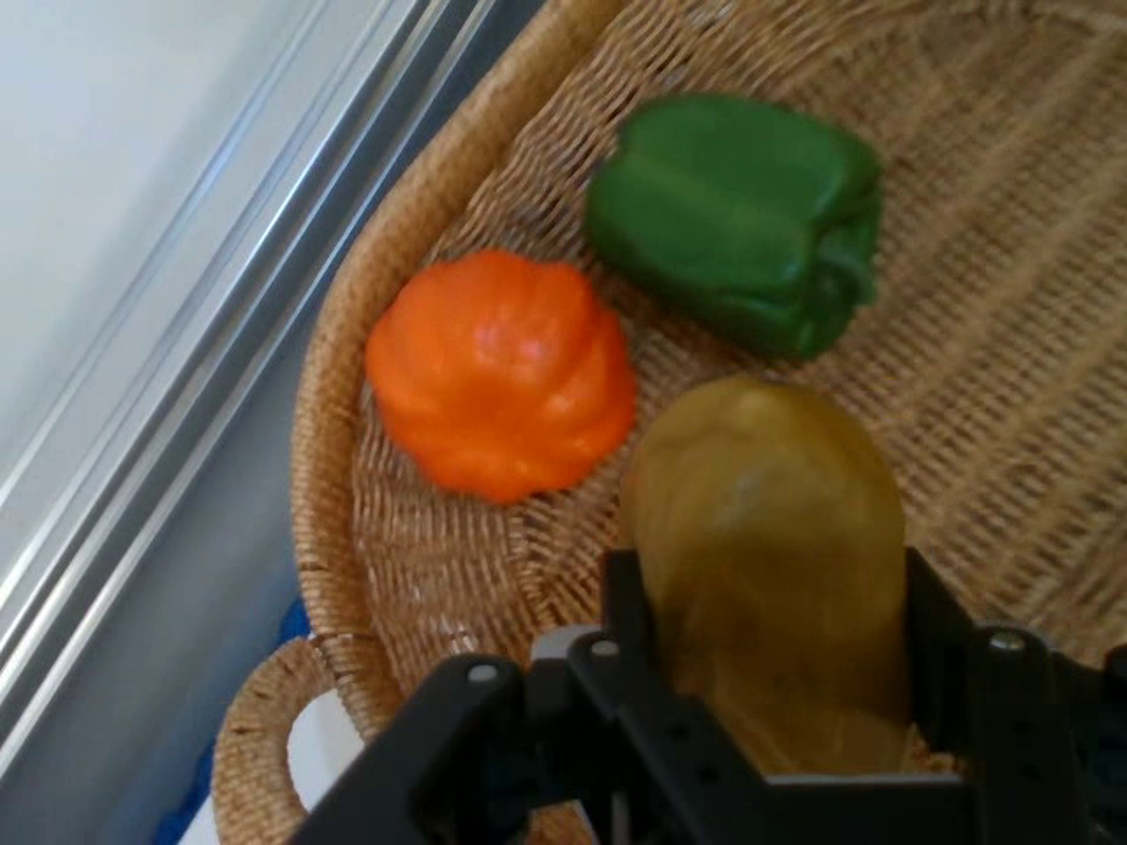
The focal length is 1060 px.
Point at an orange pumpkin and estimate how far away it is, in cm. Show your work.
Pixel: (500, 368)
Edge pixels: (379, 410), (625, 341)
Size in pixels = √((625 - 379)² + (410 - 341)²) = 255 px
True size ≈ 7.9 cm
Depth = focal length × true size / size in pixels = 1060 × 7.9 / 255 = 32.8 cm
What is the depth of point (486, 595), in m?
0.350
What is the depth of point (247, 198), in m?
0.461
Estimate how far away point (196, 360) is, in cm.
45.7
